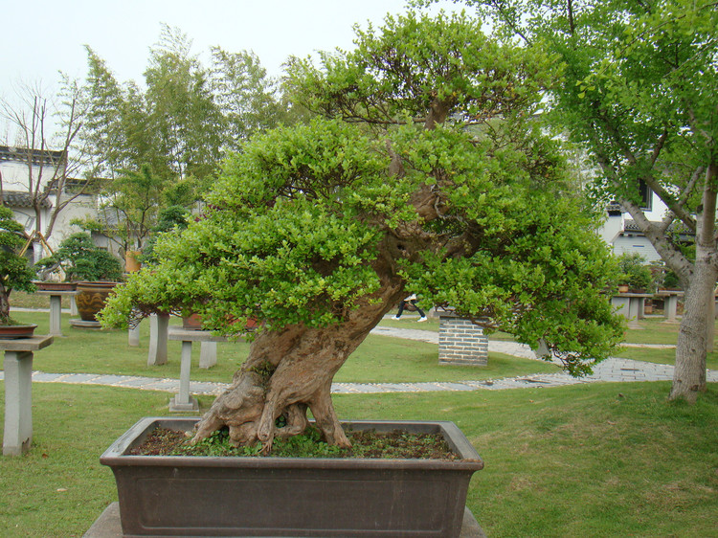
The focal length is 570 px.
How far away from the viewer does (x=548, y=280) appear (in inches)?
111

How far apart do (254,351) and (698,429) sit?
4117 mm

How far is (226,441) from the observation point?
323 centimetres

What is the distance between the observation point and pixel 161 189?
1720cm

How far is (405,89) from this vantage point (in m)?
3.35

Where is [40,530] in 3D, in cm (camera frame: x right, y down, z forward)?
(-188, 155, 337)

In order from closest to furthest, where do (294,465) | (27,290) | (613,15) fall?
(294,465) < (27,290) < (613,15)

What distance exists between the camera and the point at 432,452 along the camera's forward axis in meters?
3.15

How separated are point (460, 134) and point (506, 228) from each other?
0.54m

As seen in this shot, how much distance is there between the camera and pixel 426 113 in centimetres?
343

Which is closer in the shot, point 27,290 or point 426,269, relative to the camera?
point 426,269

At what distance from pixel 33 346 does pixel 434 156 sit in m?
3.61

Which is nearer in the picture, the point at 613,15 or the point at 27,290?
the point at 27,290

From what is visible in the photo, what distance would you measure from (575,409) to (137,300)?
4.70 meters

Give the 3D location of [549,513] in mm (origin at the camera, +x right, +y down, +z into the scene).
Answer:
(1309, 1677, 3916)

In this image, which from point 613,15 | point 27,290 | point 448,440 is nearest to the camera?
point 448,440

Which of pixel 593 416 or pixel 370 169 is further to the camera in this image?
pixel 593 416

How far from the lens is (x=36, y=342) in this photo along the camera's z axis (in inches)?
178

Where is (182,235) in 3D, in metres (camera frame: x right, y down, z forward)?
(-0.90, -0.17, 2.89)

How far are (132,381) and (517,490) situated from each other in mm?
5800

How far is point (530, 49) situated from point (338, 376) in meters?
6.95

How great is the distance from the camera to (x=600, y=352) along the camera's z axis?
286 centimetres

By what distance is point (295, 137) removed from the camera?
8.93 feet
